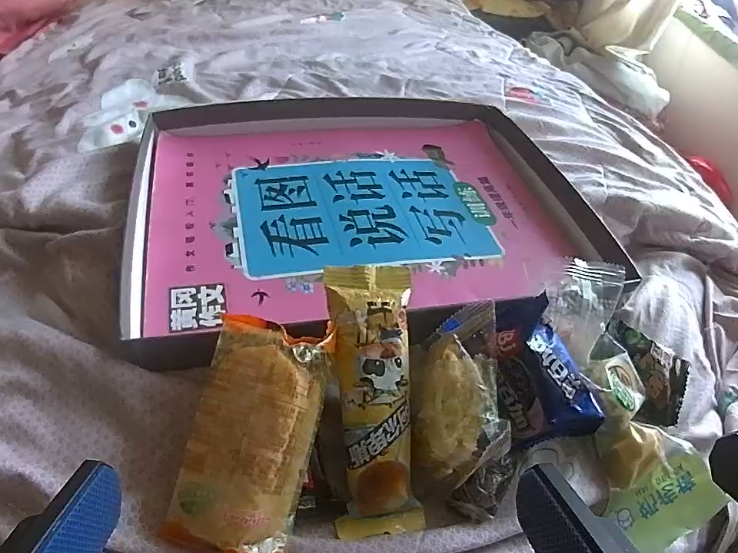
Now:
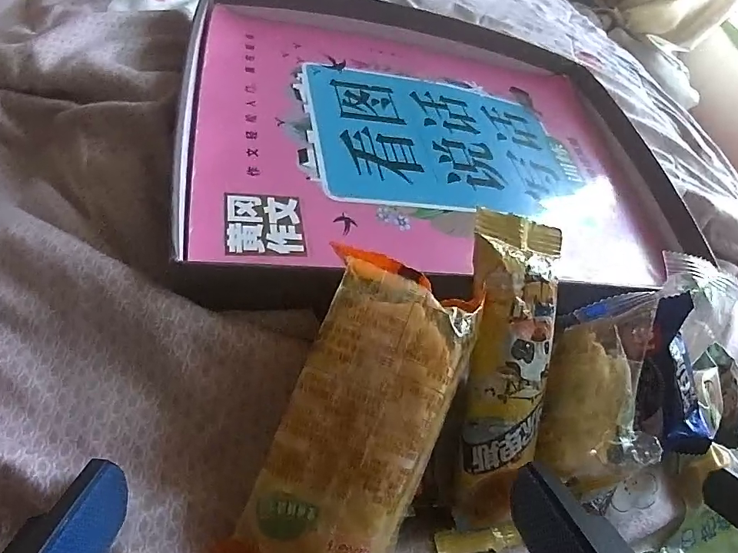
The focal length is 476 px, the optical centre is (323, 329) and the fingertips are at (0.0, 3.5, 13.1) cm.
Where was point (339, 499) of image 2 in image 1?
[228, 483]
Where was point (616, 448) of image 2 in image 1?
[482, 436]
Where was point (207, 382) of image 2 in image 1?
[153, 420]
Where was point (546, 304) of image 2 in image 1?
[391, 328]
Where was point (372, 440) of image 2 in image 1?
[245, 440]
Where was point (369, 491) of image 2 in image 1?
[246, 476]
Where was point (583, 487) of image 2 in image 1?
[461, 473]
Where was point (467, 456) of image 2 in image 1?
[348, 456]
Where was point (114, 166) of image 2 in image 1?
[89, 280]
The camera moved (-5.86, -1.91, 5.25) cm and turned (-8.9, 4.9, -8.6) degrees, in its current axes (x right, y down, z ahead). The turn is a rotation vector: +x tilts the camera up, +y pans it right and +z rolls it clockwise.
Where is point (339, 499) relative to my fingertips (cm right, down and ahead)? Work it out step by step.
Same point in image 1: (228, 483)
Lens distortion: small
Without the rotation = (228, 483) rotated by (8.9, -4.9, 8.6) degrees = (173, 389)
Shift in x = 173 - 339 = -166 px
Pixels from centre = 173 - 323 = -150 px
Depth = (focal length × move right - pixels from centre × move ahead) / shift = (476 × (-5.86) - (-150) × 5.25) / (-166) = (-2789.36 - (-787.5)) / (-166) = -2001.86 / (-166) = 12.1 cm
Right of the camera ≈ 0.4 cm
Down from the camera ≈ 4.5 cm
From the fingertips = (right, down, depth) - fingertips = (0.4, 4.5, 12.1) - (0.0, 3.5, 13.1) = (0.4, 1.0, -1.0) cm
If I closed now, would that point be between the fingertips? yes
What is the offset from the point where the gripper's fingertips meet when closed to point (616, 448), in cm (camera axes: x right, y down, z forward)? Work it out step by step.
Same point in image 1: (482, 436)
Lens distortion: too large to triangulate
Depth by eye ≈ 13.7 cm
Right of the camera ≈ 10.1 cm
Down from the camera ≈ 4.1 cm
From the fingertips = (right, down, depth) - fingertips = (10.1, 4.1, 13.7) - (0.0, 3.5, 13.1) = (10.1, 0.6, 0.6) cm
If I closed now, would that point be between the fingertips? no
